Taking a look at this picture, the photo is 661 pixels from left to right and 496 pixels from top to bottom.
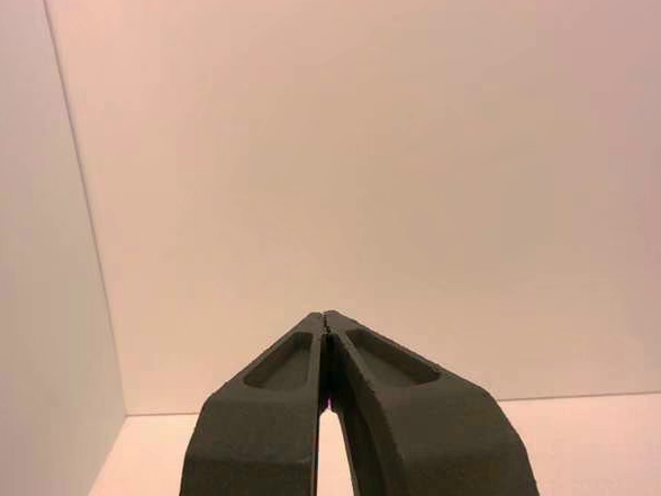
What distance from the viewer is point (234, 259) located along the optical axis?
60.3 centimetres

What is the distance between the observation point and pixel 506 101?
561 mm

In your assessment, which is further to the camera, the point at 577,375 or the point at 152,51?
the point at 577,375

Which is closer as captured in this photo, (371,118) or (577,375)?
(371,118)

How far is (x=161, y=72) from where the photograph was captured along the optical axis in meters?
0.522

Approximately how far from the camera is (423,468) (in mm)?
70

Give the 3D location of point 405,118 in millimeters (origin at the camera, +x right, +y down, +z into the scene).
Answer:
(83, -146, 558)

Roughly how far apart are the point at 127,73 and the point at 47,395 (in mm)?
355

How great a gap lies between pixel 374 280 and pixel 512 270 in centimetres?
17.5

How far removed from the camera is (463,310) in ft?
2.151

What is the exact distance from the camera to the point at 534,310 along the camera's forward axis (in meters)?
0.664

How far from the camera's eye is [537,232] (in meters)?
0.623

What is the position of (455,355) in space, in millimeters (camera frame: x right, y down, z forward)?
(170, 148, 680)

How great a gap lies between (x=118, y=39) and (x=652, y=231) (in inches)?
26.48

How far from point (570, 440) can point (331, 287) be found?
361 mm

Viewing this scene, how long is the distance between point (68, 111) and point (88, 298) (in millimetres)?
220

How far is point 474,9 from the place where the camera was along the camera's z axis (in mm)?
525

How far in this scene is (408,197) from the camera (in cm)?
59.2

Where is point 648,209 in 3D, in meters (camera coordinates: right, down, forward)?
(0.386, -0.047, 0.623)

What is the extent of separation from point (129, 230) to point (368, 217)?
0.292 m
